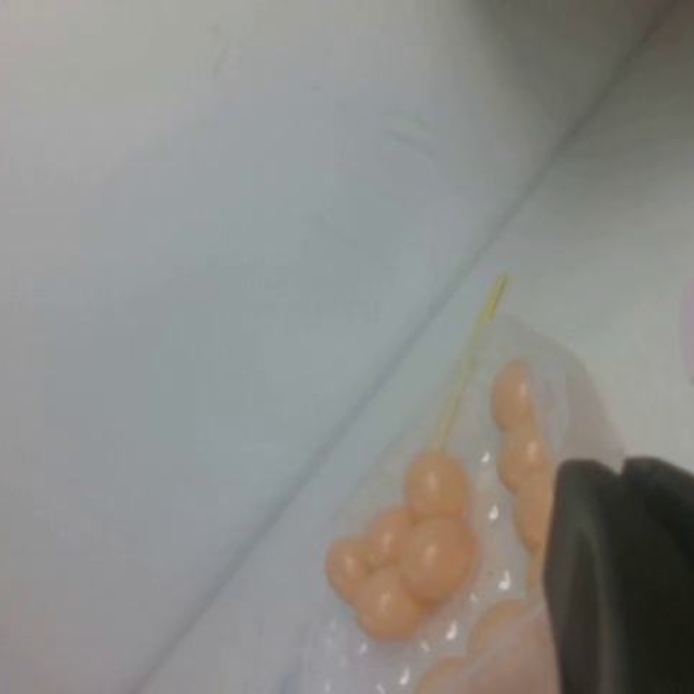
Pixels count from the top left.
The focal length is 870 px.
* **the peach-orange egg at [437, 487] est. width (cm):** 3.9
